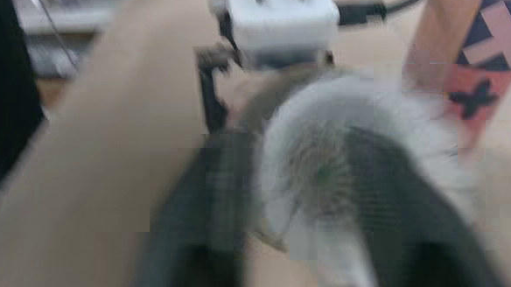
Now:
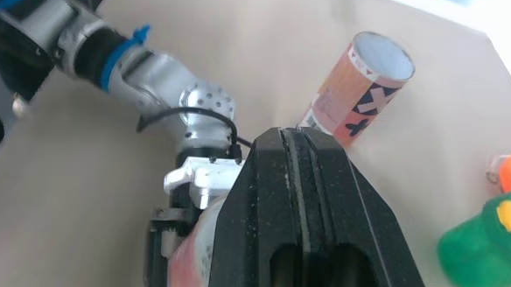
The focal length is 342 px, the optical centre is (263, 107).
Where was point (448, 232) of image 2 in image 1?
out of view
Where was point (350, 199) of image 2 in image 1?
on the gripper
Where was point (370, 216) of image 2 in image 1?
on the gripper
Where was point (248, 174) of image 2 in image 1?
on the gripper
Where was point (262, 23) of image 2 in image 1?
hidden
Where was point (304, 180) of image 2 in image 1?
on the gripper
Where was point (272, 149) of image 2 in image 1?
on the gripper
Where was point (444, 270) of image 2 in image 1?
out of view
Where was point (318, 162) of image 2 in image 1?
on the gripper
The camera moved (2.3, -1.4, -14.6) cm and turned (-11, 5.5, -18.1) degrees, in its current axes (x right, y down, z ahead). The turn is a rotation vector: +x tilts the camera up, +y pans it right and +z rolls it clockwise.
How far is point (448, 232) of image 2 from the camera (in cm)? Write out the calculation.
In image 1: out of view, so can't triangulate
Depth ≈ 37.5 cm
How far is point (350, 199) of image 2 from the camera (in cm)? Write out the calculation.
In image 1: it moves with the camera, so can't triangulate
Depth ≈ 6.5 cm
